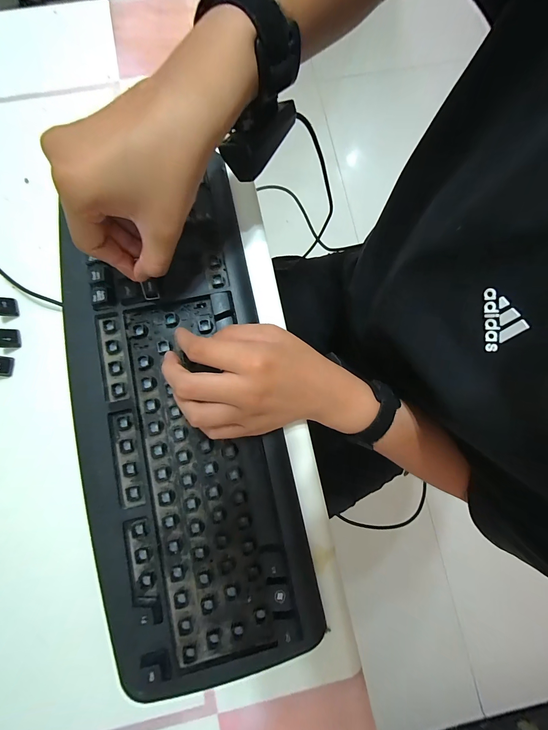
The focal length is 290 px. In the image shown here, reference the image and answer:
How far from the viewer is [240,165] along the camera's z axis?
0.756ft

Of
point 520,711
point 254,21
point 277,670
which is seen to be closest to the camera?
point 254,21

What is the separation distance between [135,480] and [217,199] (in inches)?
10.03

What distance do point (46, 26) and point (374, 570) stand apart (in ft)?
4.712

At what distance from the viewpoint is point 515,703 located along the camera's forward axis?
82.0cm

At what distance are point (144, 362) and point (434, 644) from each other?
4.112ft

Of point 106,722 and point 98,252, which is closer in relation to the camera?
point 98,252

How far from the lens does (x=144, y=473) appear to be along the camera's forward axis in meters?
0.238

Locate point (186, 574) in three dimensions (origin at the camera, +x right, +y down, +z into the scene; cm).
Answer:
(-6.8, 16.5, 22.7)

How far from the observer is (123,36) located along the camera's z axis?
0.322 meters

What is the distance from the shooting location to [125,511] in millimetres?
229

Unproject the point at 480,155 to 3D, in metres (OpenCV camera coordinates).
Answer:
(0.133, -0.135, 0.181)

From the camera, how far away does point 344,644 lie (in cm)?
23.4

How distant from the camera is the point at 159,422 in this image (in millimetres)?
245

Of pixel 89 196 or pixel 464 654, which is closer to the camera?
pixel 89 196

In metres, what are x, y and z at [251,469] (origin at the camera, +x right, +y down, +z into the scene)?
(-0.019, 0.087, 0.240)

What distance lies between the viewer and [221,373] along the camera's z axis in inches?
7.81

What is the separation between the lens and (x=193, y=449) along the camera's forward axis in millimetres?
243

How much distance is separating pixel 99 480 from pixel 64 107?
14.95 inches

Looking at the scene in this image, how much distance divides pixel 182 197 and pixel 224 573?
27.5 cm

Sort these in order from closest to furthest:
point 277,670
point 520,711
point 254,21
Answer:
point 254,21
point 277,670
point 520,711

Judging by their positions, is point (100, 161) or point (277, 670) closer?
point (100, 161)

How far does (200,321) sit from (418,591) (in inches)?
47.86
